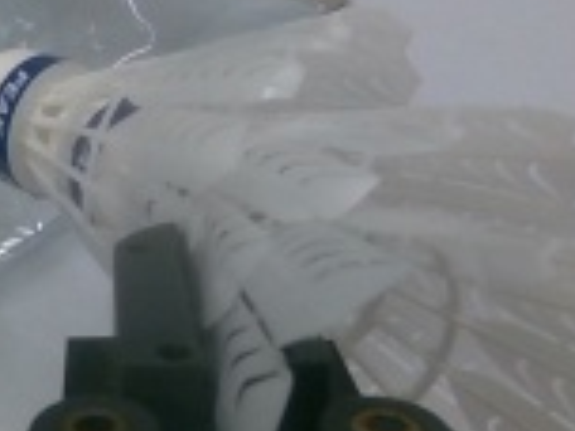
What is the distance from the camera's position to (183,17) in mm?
340

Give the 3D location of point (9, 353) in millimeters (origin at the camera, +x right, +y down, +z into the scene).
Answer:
(-84, 42, 236)

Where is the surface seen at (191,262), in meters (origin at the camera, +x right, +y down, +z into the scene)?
(-0.013, 0.006, 0.106)

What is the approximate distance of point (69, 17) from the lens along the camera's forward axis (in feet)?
1.157

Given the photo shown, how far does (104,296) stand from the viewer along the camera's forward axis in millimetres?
247

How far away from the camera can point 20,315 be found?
245 millimetres

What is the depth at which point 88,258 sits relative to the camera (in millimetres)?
258

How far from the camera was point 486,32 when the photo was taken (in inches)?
12.16

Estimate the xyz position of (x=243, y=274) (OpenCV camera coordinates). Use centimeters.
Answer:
(-0.5, 0.7, 9.8)

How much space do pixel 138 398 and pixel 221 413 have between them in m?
0.011

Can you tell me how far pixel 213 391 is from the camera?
3.32 inches

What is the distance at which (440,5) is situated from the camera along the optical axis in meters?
0.323

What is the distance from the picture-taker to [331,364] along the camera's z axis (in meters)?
0.085
